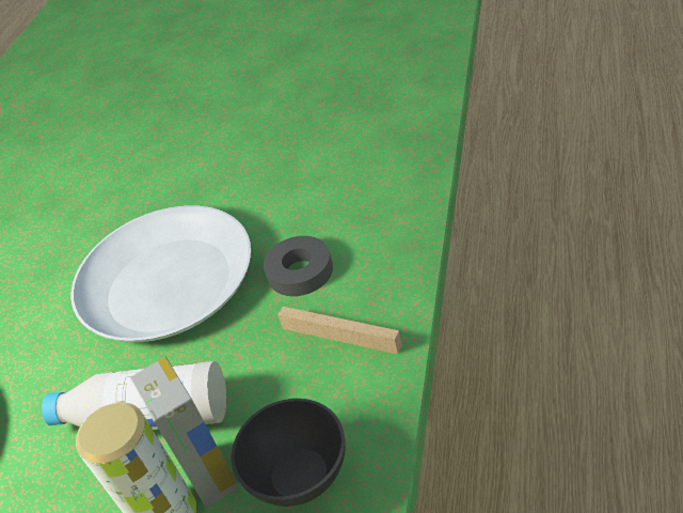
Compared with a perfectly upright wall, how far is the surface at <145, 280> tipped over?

90°

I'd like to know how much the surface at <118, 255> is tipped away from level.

33°

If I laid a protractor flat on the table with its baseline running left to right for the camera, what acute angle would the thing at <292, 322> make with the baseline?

24°

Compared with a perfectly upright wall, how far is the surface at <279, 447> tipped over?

39°

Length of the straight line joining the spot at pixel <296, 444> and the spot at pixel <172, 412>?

14.3 cm

